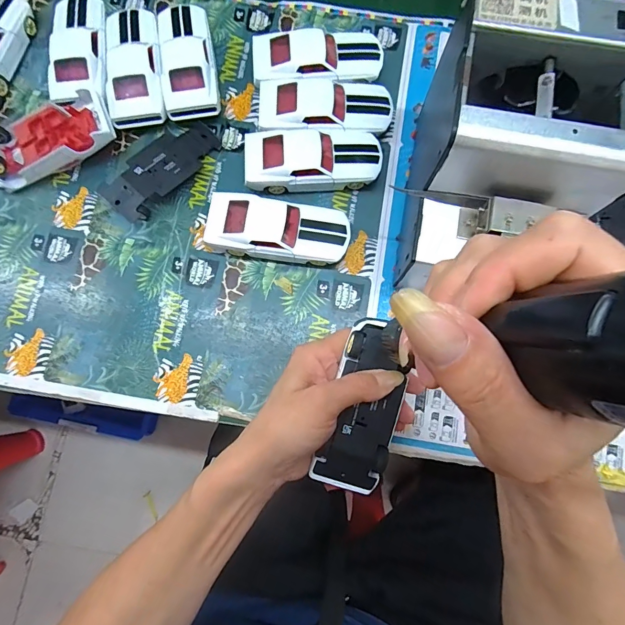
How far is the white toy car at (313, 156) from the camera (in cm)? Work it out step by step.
Edge pixels: (244, 161), (382, 158)
Actual size ≈ 13.3 cm
Size in the image = √((382 - 244)² + (161 - 158)²) = 138 px
Focal length ≈ 380 px
Depth = focal length · actual size / size in the image = 380 · 13.3 / 138 = 36.6 cm
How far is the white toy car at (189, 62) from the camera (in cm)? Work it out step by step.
Edge pixels: (180, 5), (193, 119)
Actual size ≈ 11.7 cm
Size in the image = √((193 - 180)² + (119 - 5)²) = 115 px
Depth = focal length · actual size / size in the image = 380 · 11.7 / 115 = 38.7 cm
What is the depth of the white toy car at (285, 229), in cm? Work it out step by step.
Edge pixels: (207, 217), (349, 243)
Actual size ≈ 13.3 cm
Size in the image = √((349 - 207)² + (243 - 217)²) = 144 px
Depth = focal length · actual size / size in the image = 380 · 13.3 / 144 = 35.1 cm
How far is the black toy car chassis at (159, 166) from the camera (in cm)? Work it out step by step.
Edge pixels: (115, 210), (207, 125)
Actual size ≈ 12.2 cm
Size in the image = √((207 - 115)² + (210 - 125)²) = 125 px
Depth = focal length · actual size / size in the image = 380 · 12.2 / 125 = 37.1 cm
